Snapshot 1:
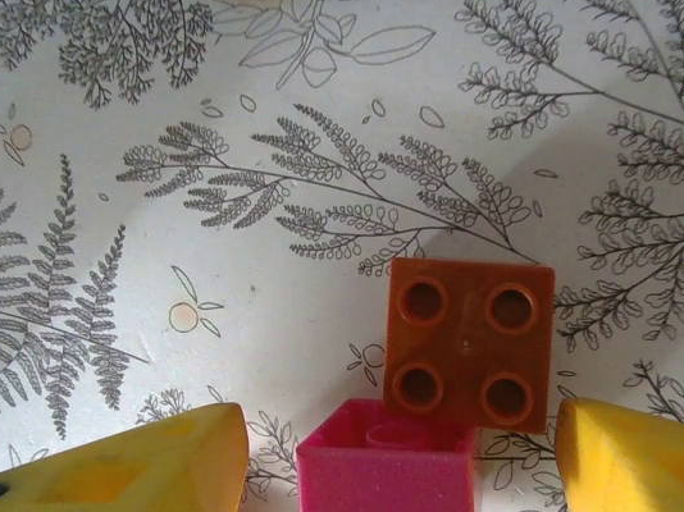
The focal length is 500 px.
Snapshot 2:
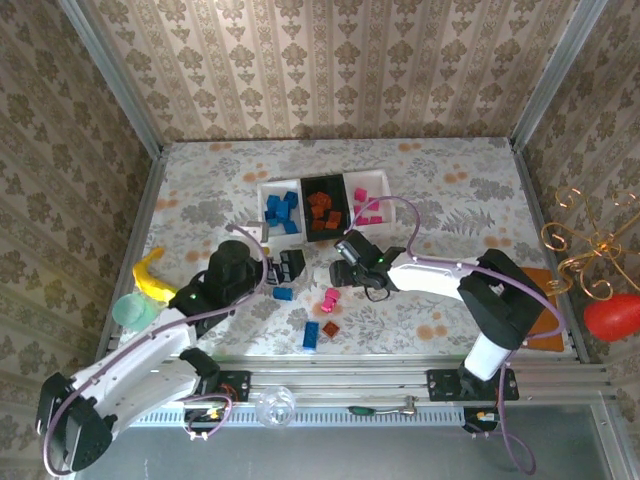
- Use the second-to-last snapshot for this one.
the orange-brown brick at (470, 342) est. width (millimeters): 31
